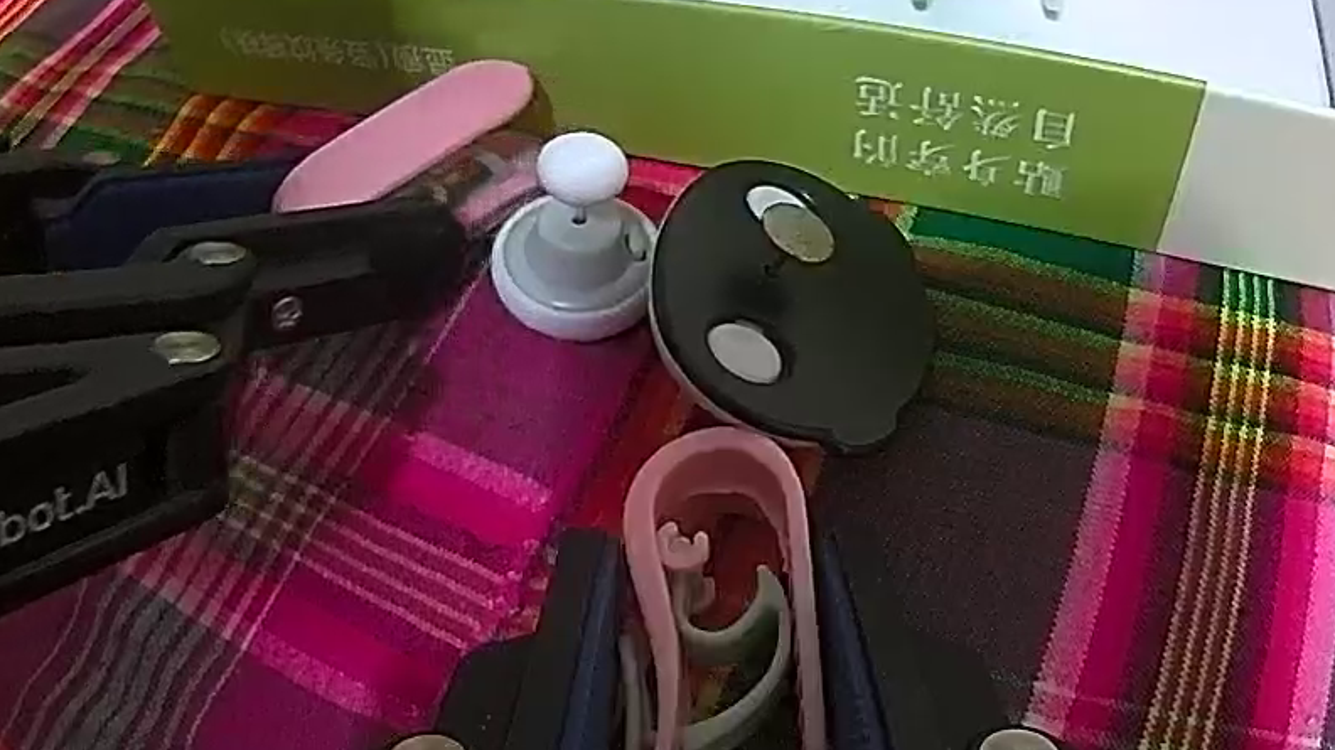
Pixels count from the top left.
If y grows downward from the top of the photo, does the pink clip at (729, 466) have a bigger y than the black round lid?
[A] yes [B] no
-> [A] yes
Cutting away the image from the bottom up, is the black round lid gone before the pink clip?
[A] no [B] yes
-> [A] no
